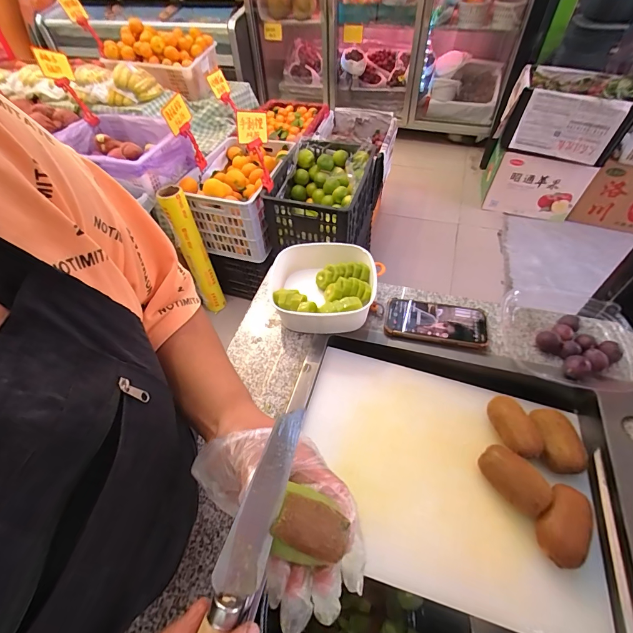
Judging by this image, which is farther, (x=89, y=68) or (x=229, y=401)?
(x=89, y=68)

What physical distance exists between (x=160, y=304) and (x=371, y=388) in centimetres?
31.9

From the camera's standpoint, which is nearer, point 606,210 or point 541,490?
point 541,490

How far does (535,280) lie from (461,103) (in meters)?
1.019

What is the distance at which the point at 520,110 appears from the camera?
4.610ft

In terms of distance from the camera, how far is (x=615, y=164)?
132.4 cm

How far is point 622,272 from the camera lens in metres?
0.522

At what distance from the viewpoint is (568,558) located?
367 millimetres

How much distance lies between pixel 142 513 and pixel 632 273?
26.10 inches

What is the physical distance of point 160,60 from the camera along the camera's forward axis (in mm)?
1467

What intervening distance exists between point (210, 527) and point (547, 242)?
6.018 feet

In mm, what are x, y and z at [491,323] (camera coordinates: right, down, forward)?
(277, 12, 554)

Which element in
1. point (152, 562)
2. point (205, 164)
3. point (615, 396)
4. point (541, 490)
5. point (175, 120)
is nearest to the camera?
point (152, 562)

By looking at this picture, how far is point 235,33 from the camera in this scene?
2.070 m

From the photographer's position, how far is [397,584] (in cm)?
37.7

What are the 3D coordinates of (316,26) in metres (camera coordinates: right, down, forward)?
(-0.001, -1.671, 2.012)

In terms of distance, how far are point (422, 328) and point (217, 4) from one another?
235.1cm

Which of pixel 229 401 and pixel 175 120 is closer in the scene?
pixel 229 401

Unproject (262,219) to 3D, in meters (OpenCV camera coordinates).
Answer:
(-0.229, -0.414, 1.482)

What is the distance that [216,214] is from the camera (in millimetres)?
1404

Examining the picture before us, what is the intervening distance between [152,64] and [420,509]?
1.848 m

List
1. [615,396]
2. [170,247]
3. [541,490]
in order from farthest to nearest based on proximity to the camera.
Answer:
1. [615,396]
2. [541,490]
3. [170,247]

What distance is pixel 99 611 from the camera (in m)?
0.208
